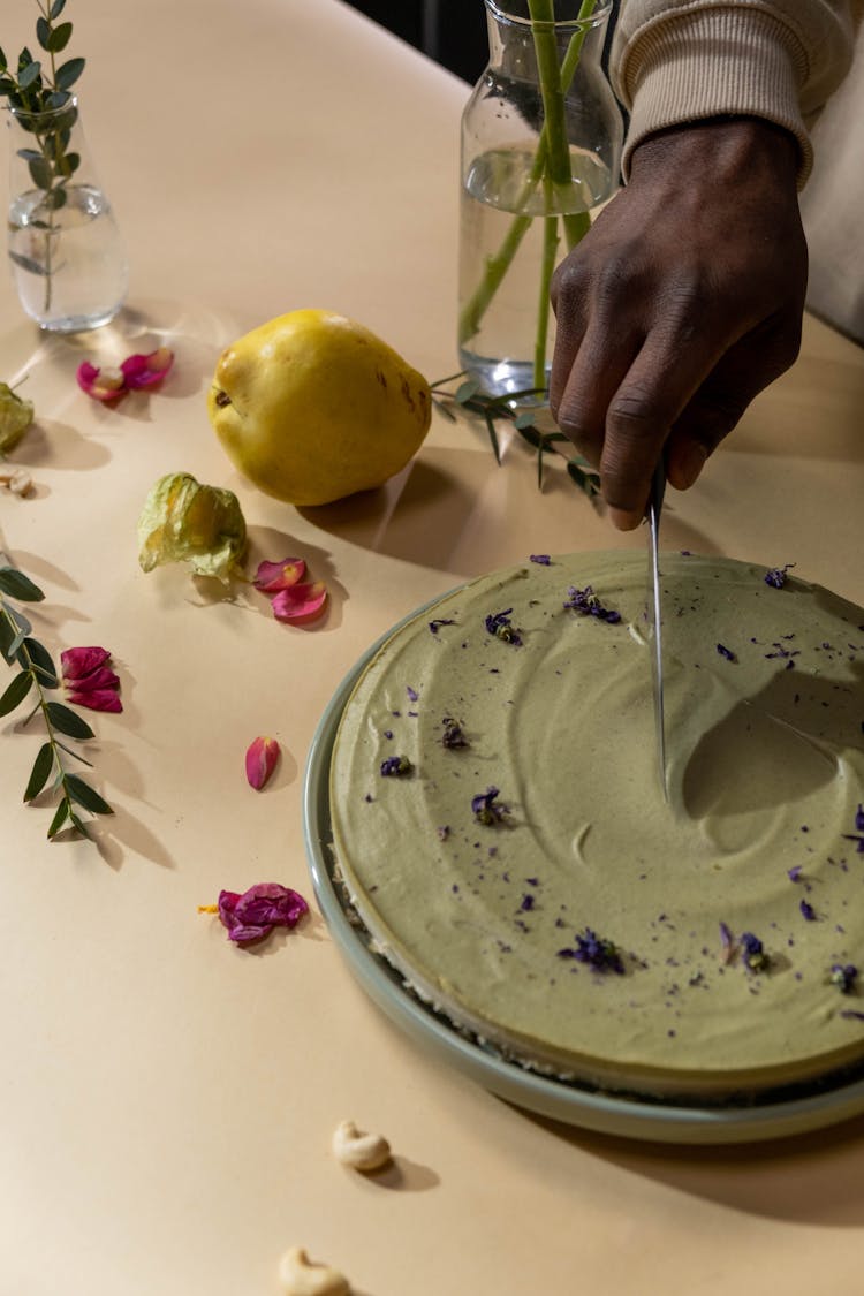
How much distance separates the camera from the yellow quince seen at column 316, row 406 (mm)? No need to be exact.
Approx. 820 millimeters.

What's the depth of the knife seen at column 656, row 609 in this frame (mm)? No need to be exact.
Approx. 746 millimeters.

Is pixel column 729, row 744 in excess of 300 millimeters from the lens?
Yes.

